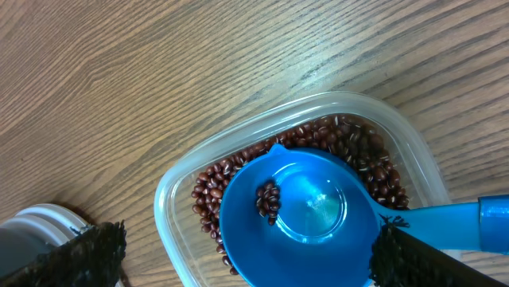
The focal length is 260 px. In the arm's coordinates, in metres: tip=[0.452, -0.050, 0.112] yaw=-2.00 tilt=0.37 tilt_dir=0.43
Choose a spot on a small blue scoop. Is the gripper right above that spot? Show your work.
Small blue scoop: pixel (310, 251)
Spot straight below the gripper: (288, 171)
Error right in the image ~ 0.018 m
Error up in the image ~ -0.051 m
Image right, in the arm's axes = (cos(yaw), sin(yaw)) = (cos(-2.00), sin(-2.00)) = (-0.416, -0.909)
Image up, in the arm's axes = (-sin(yaw), cos(yaw)) = (0.909, -0.416)
Move = error right * image right + error up * image up = 0.018 * (-0.416, -0.909) + (-0.051) * (0.909, -0.416) = (-0.054, 0.005) m
New position = tip + move = (0.452, -0.050) + (-0.054, 0.005) = (0.398, -0.045) m
Length of the move = sqrt((-0.054)**2 + 0.005**2) = 0.054 m
Lined up (within 0.02 m)? 0.054 >= 0.02, so no
